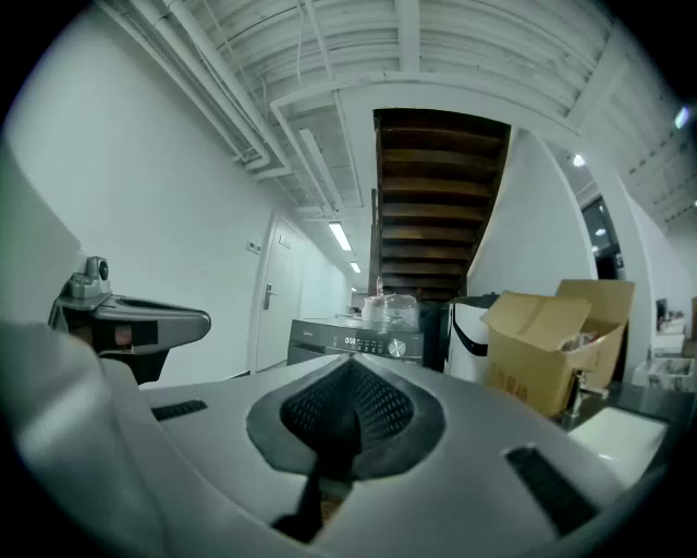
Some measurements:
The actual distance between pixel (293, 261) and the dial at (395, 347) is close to 223 cm.
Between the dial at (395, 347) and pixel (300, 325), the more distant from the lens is pixel (300, 325).
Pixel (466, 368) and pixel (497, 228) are 148 cm apart.
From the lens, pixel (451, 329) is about 136 cm away.
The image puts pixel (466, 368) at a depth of 107 cm.
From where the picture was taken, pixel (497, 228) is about 140 cm away.
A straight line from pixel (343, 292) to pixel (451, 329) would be 359 cm long.
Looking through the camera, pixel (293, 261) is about 248 cm away.
